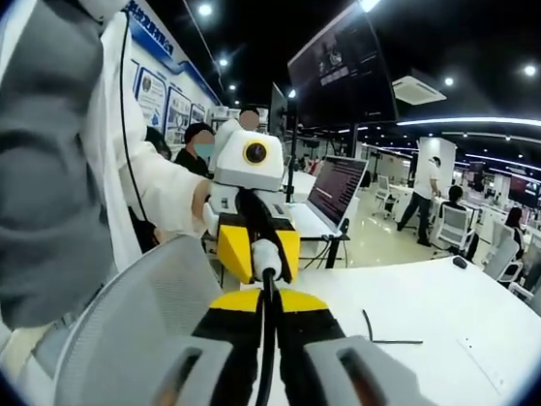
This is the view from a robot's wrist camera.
Work out how far pixel (400,211) is from the camera's viewpoint. Answer in metres. Answer: ~3.72 m
What's the depth to pixel (383,167)? Answer in metres. Answer: ~5.06 m
What's the distance from my viewpoint to pixel (180,174)? Answer in metres. Answer: ~0.30 m
What's the distance from my viewpoint to pixel (204,212)? Answer in metres. Answer: ~0.19 m
Relative to pixel (422,254), how far back does pixel (203,101) sit? Answer in metres. Answer: ~1.07 m
Could you estimate how far pixel (303,99) is from the camera? Answer in metres. Answer: ~0.83 m
